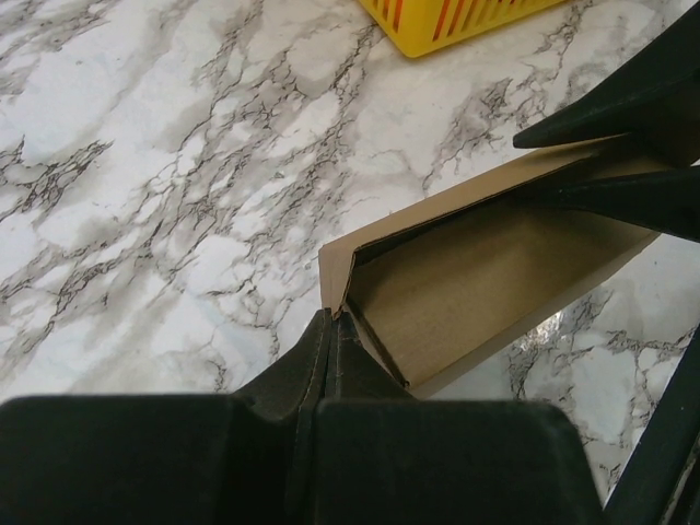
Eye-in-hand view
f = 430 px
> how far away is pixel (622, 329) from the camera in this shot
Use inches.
10.6
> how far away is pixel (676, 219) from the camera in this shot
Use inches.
4.6
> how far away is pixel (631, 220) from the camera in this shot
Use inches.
5.2
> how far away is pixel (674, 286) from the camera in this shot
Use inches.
11.2
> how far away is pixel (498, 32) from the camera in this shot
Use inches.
14.5
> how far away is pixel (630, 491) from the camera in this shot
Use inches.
9.2
